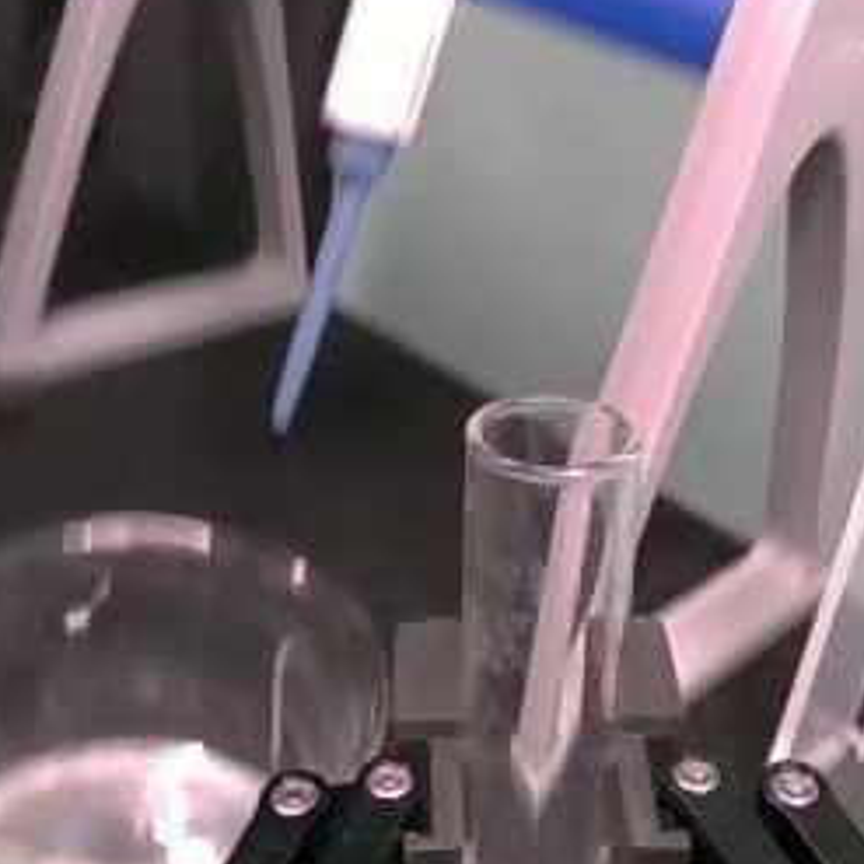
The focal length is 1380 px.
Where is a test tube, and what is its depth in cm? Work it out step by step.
Position in the image: (547, 816)
Endpoints: (464, 668), (618, 672)
Apparent span = √((618 − 464)² + (672 − 668)²) = 154 px
Physical span ≈ 1.6 cm
Distance = focal length × physical span ÷ apparent span = 1380 × 1.6 ÷ 154 = 14.3 cm
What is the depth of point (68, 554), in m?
0.287
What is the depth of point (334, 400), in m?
0.592
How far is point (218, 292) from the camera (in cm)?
65.2
